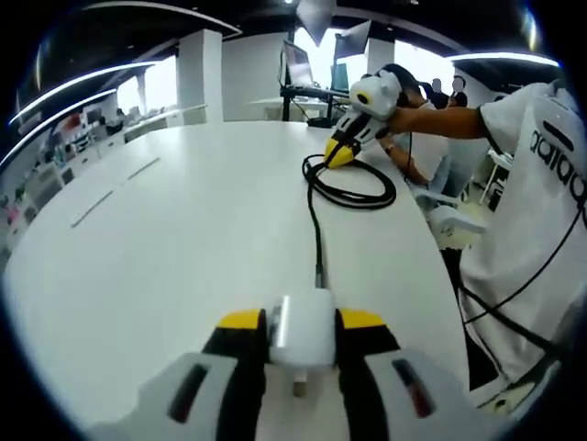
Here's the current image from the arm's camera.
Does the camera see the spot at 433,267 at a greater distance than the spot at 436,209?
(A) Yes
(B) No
B
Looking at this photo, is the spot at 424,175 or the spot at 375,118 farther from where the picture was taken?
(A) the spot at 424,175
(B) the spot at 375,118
A
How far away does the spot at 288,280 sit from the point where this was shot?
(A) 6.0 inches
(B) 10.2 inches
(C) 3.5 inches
A
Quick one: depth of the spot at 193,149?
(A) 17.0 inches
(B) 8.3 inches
A
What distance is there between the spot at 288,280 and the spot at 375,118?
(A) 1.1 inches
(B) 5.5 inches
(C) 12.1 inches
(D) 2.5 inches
C
